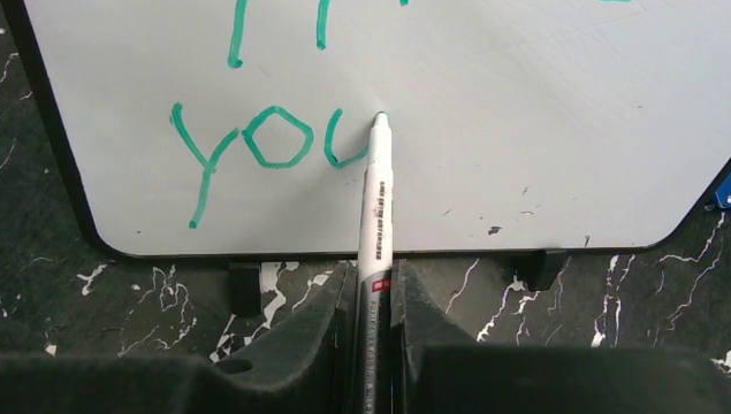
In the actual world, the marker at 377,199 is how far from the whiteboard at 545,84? about 86 mm
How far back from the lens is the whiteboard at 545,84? about 189 mm
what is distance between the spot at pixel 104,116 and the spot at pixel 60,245 about 94 mm
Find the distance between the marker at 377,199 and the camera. about 158 mm
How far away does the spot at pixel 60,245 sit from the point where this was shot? about 239 mm
